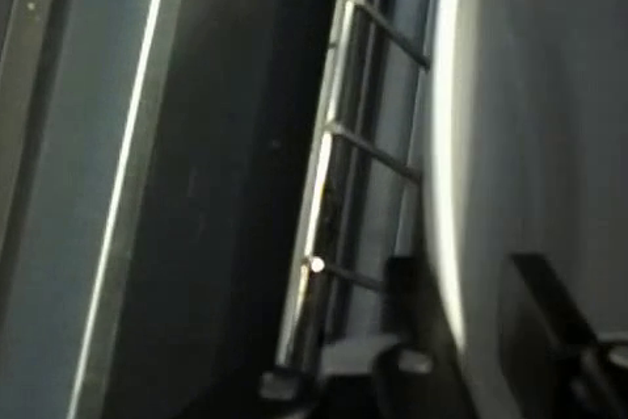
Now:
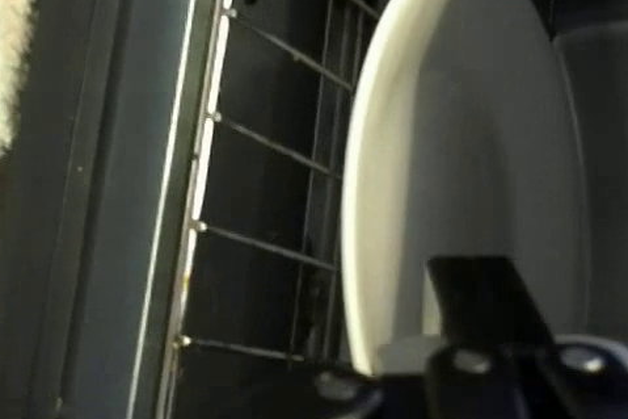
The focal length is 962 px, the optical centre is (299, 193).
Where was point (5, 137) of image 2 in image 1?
out of view
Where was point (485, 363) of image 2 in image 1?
on the gripper
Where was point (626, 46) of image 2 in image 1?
out of view
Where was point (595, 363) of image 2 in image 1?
on the gripper
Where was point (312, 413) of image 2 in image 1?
on the gripper
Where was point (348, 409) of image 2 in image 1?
on the gripper
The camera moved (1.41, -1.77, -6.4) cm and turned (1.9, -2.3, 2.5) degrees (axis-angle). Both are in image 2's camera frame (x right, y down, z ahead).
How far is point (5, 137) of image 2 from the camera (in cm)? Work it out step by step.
Match in image 1: out of view, so can't triangulate
Depth by eye ≈ 22.9 cm
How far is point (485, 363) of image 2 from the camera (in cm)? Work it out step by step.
Match in image 1: it moves with the camera, so can't triangulate
Depth by eye ≈ 12.7 cm
